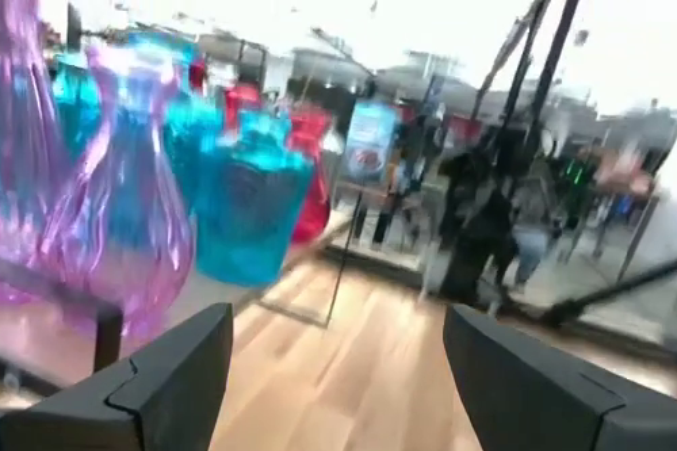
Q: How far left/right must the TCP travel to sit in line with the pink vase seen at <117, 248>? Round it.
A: 0.09 metres left
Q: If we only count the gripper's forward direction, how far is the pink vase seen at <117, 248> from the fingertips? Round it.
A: 0.07 metres
